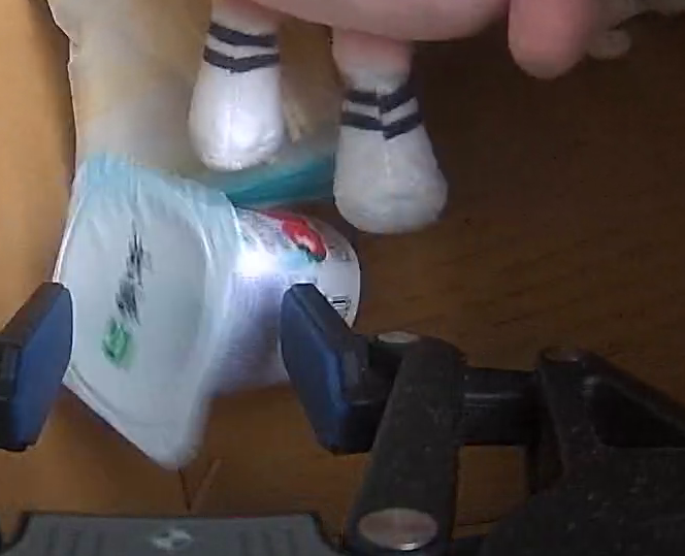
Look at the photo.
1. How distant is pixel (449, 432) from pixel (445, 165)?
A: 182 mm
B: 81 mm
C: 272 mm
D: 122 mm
D
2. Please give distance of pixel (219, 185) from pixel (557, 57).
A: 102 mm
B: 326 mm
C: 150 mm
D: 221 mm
A
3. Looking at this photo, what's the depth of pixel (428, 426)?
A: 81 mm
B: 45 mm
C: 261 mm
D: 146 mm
A
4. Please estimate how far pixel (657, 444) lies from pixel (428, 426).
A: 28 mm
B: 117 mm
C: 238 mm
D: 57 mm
A
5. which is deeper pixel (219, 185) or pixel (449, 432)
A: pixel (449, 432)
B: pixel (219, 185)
B
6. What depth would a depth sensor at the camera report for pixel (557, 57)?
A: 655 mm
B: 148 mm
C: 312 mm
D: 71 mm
B
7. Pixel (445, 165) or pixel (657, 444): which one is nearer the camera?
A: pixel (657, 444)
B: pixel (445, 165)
A
